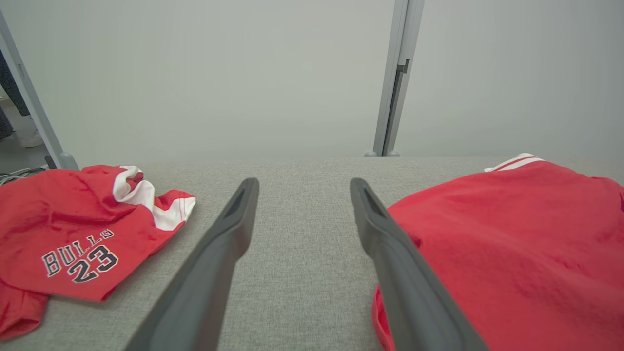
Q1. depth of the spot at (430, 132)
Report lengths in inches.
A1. 27.7 in

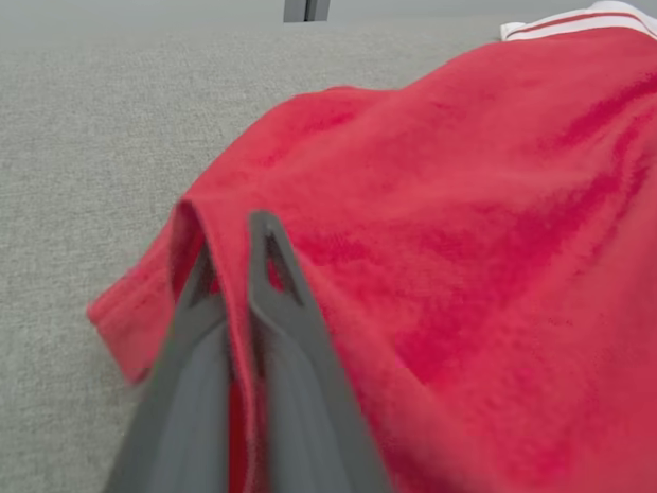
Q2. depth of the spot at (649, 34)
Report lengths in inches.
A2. 12.7 in

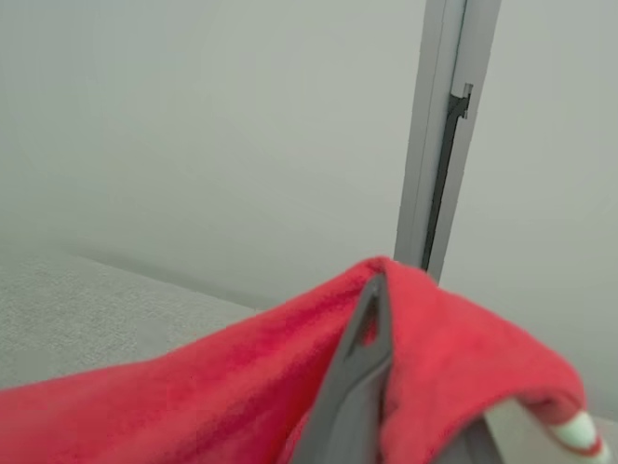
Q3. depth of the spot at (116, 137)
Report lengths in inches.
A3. 26.6 in

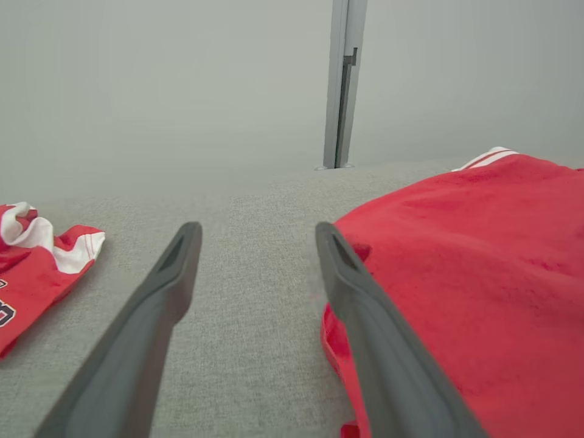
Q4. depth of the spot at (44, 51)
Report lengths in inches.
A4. 20.2 in

